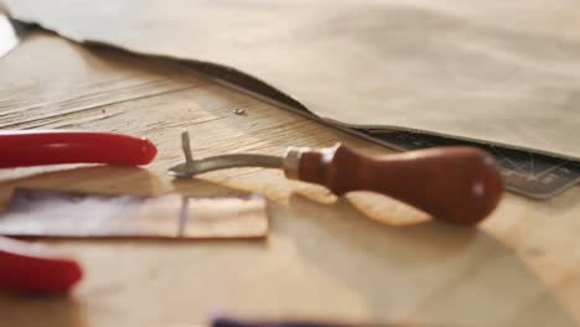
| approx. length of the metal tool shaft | 2.0 inches |
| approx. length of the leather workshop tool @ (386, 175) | 4.9 inches |
